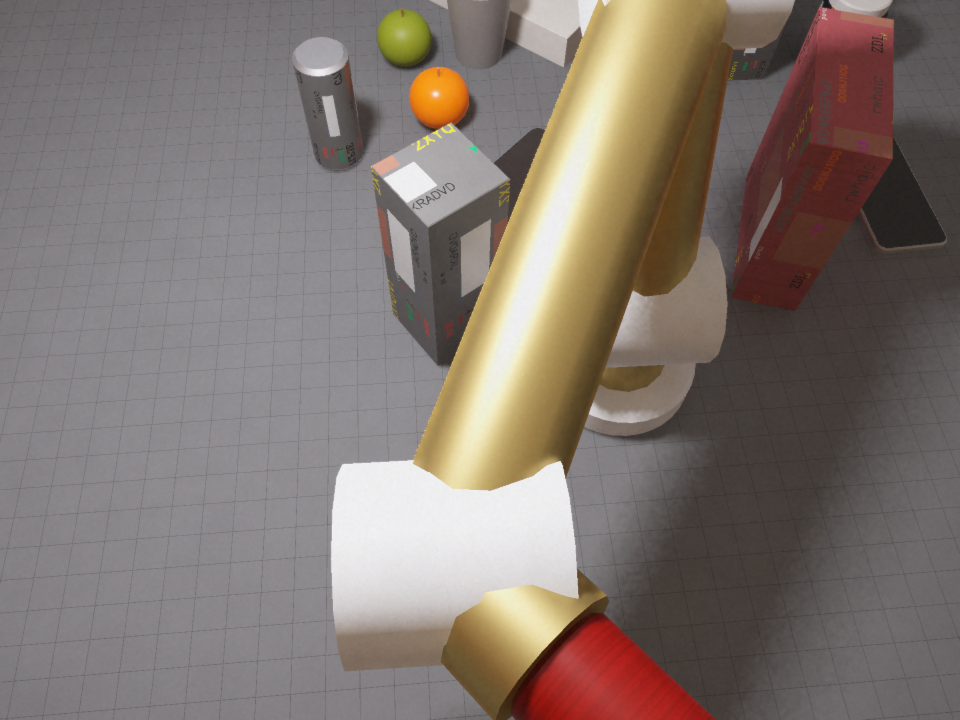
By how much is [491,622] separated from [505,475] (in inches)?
2.66

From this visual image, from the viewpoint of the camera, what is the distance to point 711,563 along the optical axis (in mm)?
661

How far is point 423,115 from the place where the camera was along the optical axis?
866 mm

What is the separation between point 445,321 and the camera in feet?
2.277

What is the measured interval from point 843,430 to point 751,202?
239 mm

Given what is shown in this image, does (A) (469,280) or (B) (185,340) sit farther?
(B) (185,340)

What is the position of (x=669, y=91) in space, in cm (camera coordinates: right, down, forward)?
(10.3, -14.5, 43.6)

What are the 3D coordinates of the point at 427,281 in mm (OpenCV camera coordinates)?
(-42, -62, 640)

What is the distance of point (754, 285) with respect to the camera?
76.7 centimetres

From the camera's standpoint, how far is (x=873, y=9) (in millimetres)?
855

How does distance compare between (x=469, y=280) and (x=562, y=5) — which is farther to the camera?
(x=562, y=5)

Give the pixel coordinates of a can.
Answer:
[329, 102]

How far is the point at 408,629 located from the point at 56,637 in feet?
1.330

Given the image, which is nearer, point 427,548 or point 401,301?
point 427,548

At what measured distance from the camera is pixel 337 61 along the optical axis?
757 mm

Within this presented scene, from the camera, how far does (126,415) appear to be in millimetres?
721

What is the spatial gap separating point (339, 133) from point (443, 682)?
531mm

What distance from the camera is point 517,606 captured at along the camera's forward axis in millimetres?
359
